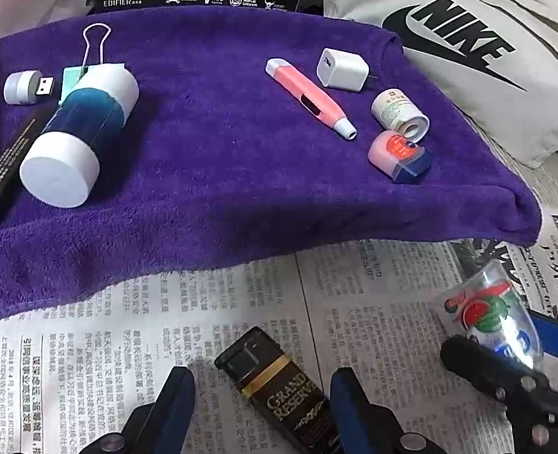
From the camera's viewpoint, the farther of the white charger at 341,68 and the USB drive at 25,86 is the white charger.
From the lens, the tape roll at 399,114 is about 20.6 centimetres away.
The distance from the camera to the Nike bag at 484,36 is 24.2 centimetres.
